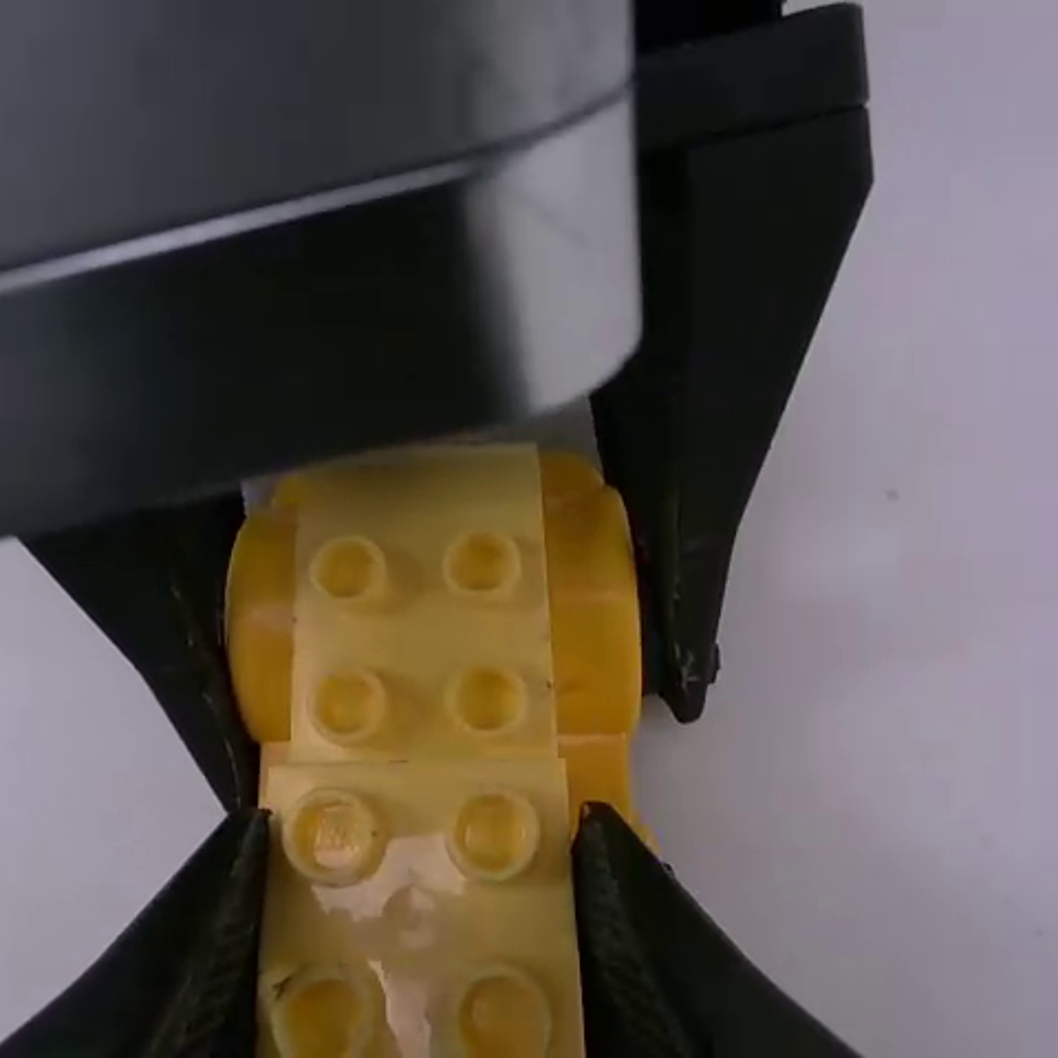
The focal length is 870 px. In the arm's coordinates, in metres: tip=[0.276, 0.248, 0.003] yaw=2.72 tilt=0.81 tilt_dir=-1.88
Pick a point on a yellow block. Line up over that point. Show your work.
Yellow block: at (419, 935)
Where the gripper would land: (425, 856)
Offset right in the image ≈ 0.000 m
Offset up in the image ≈ -0.007 m
Image right, in the arm's axes = (cos(yaw), sin(yaw)) = (cos(2.72), sin(2.72)) = (-0.912, 0.409)
Image up, in the arm's axes = (-sin(yaw), cos(yaw)) = (-0.409, -0.912)
Move = offset right × image right + offset up × image up = 0.000 × (-0.912, 0.409) + (-0.007) × (-0.409, -0.912) = (0.003, 0.006) m
Goal = tip + move = (0.276, 0.248) + (0.003, 0.006) = (0.279, 0.254) m
Length of the move = √(0.003² + 0.006²) = 0.007 m
Lined up before moving (within 0.02 m)? 0.007 < 0.02, so yes
